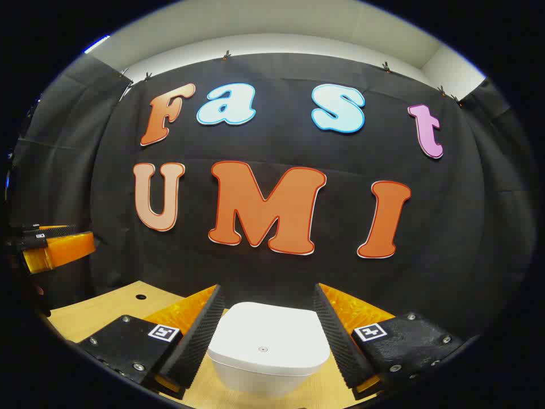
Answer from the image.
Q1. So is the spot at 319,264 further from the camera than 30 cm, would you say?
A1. Yes.

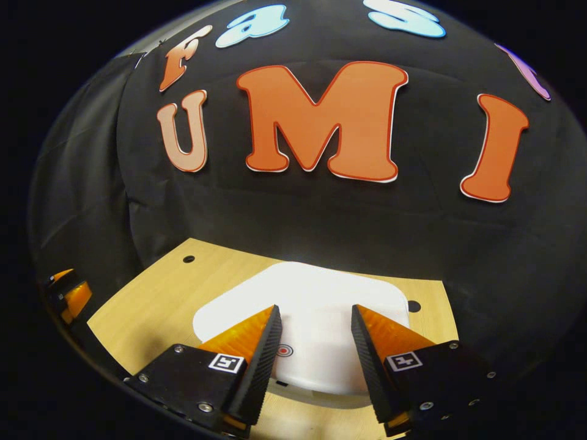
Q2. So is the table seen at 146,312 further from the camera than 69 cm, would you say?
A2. No.

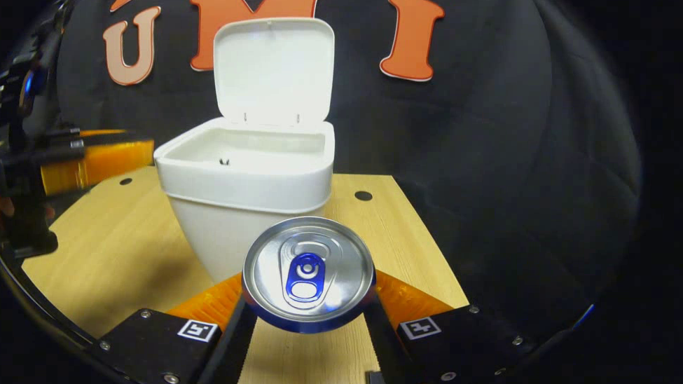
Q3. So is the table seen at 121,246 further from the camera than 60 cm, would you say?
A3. No.

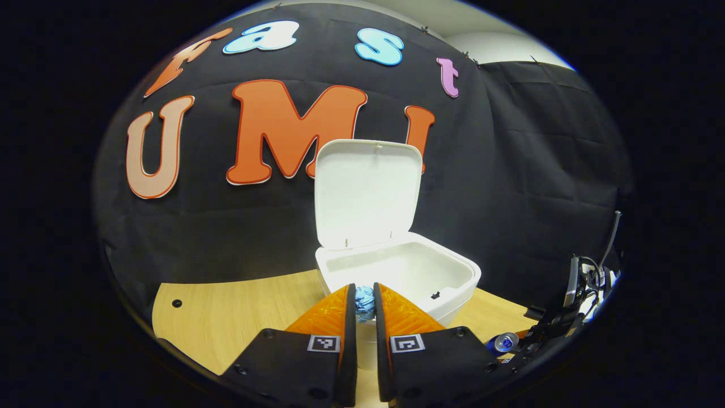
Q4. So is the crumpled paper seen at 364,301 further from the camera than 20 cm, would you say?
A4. No.

